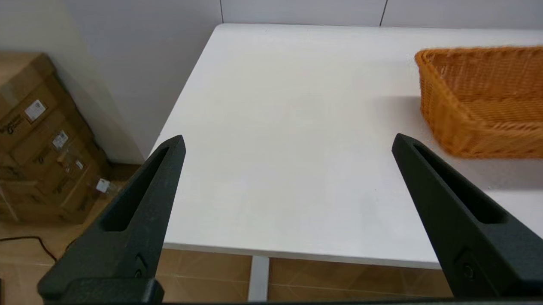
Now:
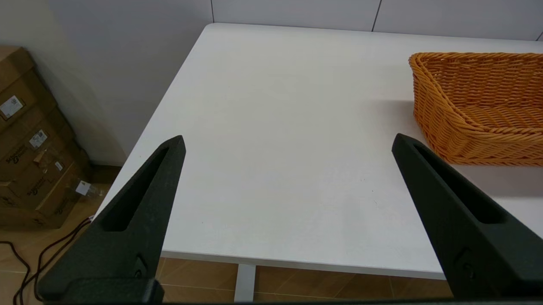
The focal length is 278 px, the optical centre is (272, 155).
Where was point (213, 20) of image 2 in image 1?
[223, 20]
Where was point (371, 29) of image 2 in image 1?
[379, 24]
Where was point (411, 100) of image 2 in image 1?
[418, 96]
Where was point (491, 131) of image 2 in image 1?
[494, 127]
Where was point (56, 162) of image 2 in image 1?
[77, 162]
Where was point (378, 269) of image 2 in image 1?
[384, 259]
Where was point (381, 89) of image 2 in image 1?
[388, 85]
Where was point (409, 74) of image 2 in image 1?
[415, 70]
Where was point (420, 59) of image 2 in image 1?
[426, 56]
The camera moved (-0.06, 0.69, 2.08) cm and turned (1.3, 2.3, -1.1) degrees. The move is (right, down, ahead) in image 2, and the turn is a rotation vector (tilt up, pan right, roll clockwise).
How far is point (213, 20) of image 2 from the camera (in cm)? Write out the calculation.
In image 1: (223, 20)
Lens distortion: small
Corrected for the turn = (223, 20) rotated by (-1.3, -2.3, 1.1) degrees = (215, 26)
Parallax in y = 26 − 20 = 6 px, too small to triangulate
Estimated depth ≈ 70.4 cm
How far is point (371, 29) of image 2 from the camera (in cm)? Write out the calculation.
In image 1: (379, 24)
Lens distortion: small
Corrected for the turn = (379, 24) rotated by (-1.3, -2.3, 1.1) degrees = (368, 35)
Parallax in y = 35 − 29 = 6 px, too small to triangulate
Estimated depth ≈ 69.4 cm
